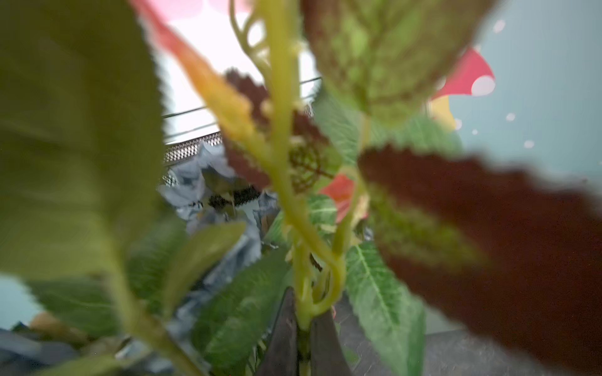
<question>Tell me if the thin green stem at pixel (302, 312) is nearer to the camera than 3 centimetres. Reply YES or NO.</question>
<answer>NO</answer>
<question>If you stretched a string from the thin green stem at pixel (302, 312) straight to the point at (507, 134), how long would it be? Use a full sentence.</question>
<answer>The straight-line distance between the thin green stem at pixel (302, 312) and the point at (507, 134) is 62.4 centimetres.</answer>
<question>Compare the depth of the point at (507, 134) and the point at (437, 106). Which is farther? Use a full sentence.</question>
<answer>Between the point at (507, 134) and the point at (437, 106), the object deeper in the scene is the point at (437, 106).</answer>
